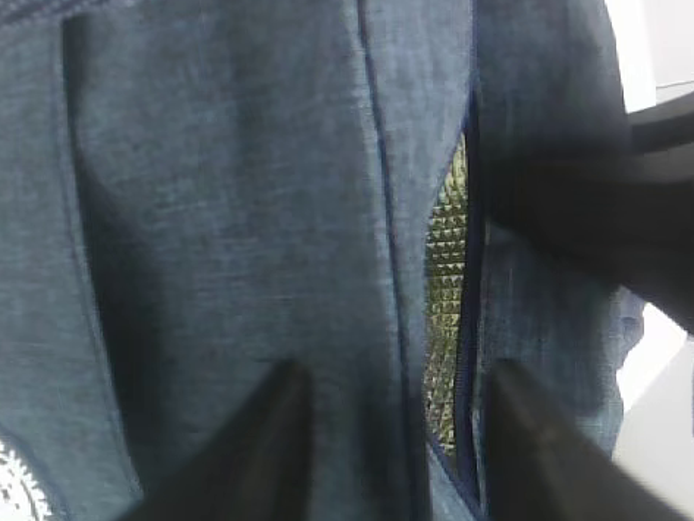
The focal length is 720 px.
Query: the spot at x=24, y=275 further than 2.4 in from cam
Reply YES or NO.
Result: YES
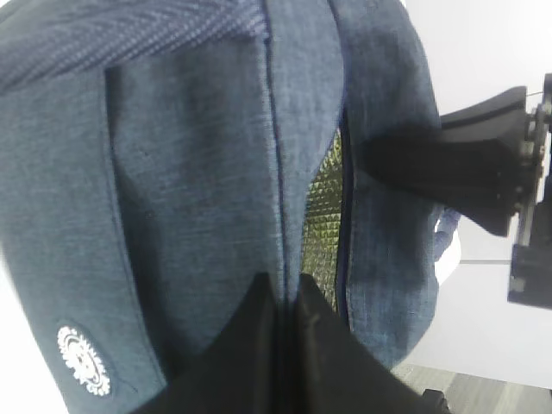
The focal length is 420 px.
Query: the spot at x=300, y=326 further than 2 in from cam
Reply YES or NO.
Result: YES
